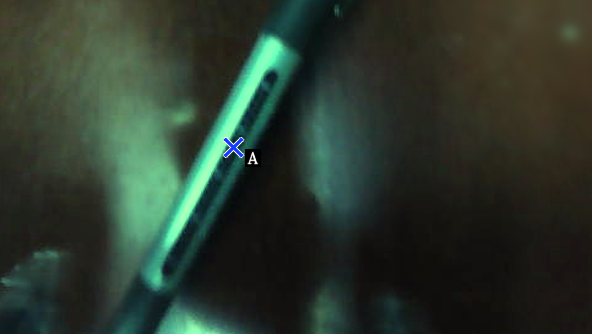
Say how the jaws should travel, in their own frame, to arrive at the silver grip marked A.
0.003 m right, 0.017 m up and 0.024 m forward in the hand's frame.
